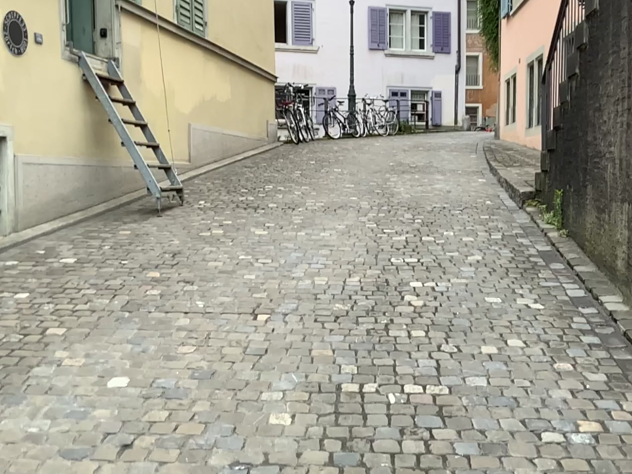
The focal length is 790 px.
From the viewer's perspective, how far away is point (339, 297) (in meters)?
4.63

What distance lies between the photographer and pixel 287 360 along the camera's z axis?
3.69 m

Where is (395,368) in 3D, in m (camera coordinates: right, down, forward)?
(0.36, 0.59, 3.60)

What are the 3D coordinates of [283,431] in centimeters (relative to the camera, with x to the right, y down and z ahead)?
(-12, 73, 302)

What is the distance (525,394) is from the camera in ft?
11.0

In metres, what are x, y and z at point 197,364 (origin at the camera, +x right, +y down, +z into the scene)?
(-0.53, 0.58, 3.64)

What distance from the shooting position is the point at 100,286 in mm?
4803

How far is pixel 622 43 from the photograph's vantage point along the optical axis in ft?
14.9

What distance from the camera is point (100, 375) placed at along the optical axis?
3.50 metres

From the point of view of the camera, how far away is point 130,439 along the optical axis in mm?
2947

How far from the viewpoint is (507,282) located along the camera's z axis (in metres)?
4.91

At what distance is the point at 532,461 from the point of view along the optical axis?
281 cm
